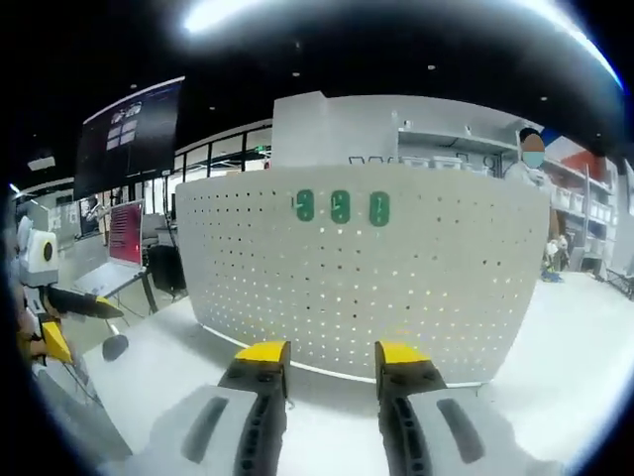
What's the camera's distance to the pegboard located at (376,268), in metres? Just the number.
0.279

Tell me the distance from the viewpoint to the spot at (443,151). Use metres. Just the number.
2.125

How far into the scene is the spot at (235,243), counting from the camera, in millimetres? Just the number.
347

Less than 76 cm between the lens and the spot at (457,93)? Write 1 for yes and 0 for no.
0

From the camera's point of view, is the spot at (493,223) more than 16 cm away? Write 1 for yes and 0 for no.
1

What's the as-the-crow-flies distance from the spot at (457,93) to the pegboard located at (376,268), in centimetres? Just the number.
302.3

